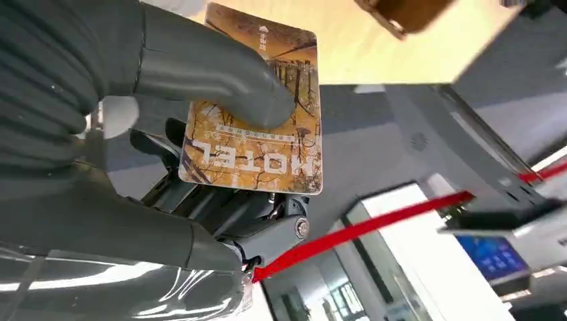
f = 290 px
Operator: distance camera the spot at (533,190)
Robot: ~1.152 m
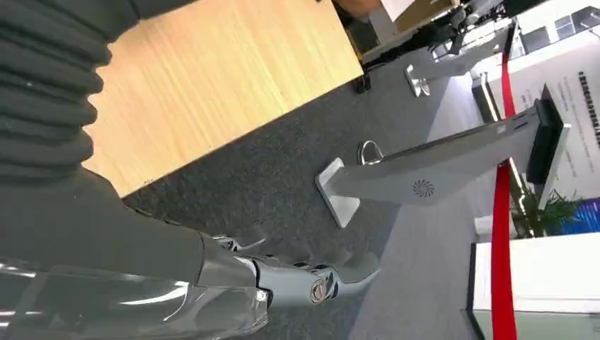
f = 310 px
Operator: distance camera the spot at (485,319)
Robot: ~2.673 m
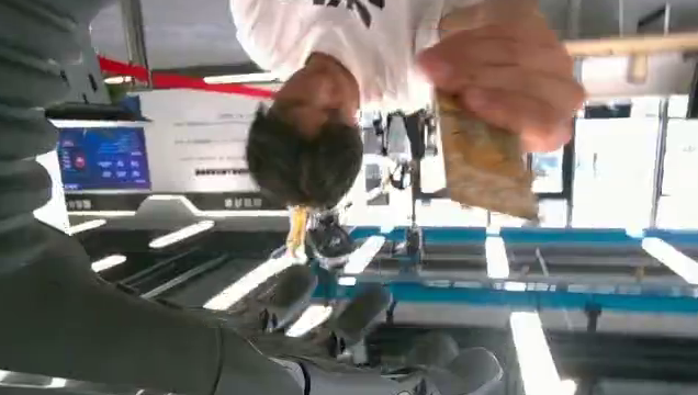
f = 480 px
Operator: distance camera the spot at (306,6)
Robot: ~0.850 m
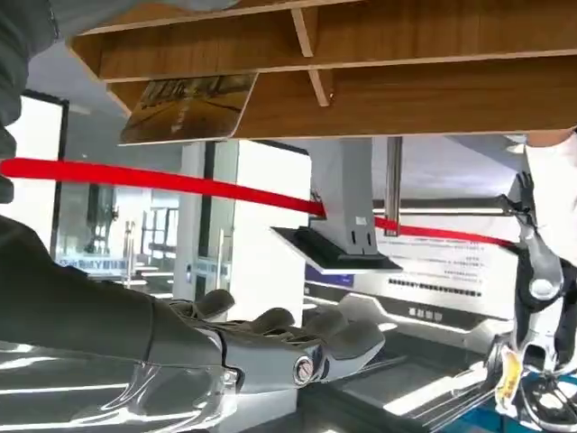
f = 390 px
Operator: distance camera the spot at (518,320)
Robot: ~1.659 m
